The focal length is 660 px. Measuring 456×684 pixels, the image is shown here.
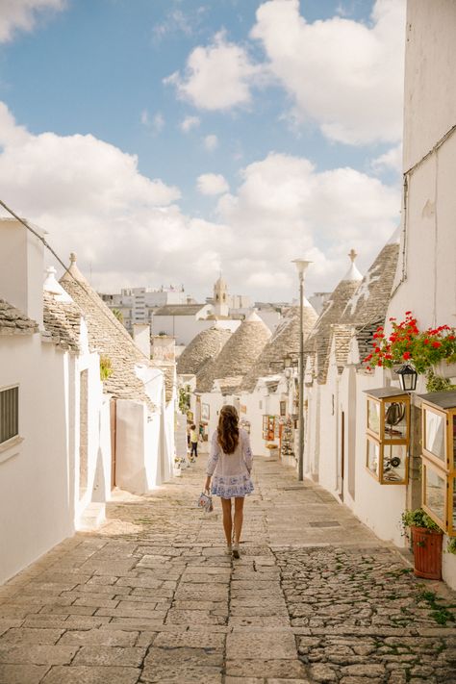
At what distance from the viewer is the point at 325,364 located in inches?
669

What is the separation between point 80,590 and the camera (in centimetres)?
525

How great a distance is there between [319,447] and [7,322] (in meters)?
13.1

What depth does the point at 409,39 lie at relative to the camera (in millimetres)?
7660

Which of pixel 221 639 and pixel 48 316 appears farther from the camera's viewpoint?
pixel 48 316

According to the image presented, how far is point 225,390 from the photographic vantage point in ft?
115

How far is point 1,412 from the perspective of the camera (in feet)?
19.3

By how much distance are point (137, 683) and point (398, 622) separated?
189 cm

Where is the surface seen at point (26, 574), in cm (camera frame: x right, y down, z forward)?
(-182, 210, 592)

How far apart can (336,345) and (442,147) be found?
27.2 ft

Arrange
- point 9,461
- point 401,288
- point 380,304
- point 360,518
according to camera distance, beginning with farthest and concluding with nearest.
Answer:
1. point 380,304
2. point 360,518
3. point 401,288
4. point 9,461

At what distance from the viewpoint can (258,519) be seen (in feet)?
31.2

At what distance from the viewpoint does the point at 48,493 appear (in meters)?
7.43

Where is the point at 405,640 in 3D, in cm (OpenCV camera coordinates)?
(110, 185, 406)

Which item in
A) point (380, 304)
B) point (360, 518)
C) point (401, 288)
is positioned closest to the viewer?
point (401, 288)

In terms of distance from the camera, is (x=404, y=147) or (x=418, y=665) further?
(x=404, y=147)

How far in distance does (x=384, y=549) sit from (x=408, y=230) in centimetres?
351

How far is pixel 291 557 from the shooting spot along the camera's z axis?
21.2ft

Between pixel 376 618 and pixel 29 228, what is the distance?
5299 mm

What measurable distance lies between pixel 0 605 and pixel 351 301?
15.5 m

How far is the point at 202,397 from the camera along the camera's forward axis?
126 feet

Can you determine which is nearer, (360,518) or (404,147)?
(404,147)

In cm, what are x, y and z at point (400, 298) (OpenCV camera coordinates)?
(203, -51, 771)
